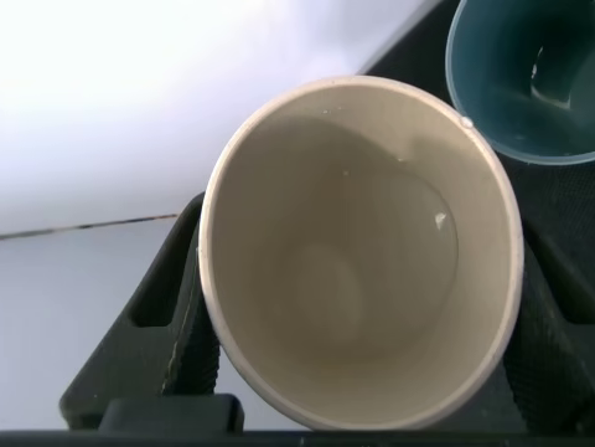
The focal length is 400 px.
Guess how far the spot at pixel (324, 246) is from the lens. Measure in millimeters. Somewhere near 132 mm.
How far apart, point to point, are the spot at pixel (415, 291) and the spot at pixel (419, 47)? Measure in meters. Around 0.198 m, point to point.
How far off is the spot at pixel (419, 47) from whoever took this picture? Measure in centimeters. That's 25.6 cm.
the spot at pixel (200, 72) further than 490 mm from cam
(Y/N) N
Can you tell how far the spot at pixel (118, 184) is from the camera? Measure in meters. 0.322 m.
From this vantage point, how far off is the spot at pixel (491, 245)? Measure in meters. Roughly 0.091 m.
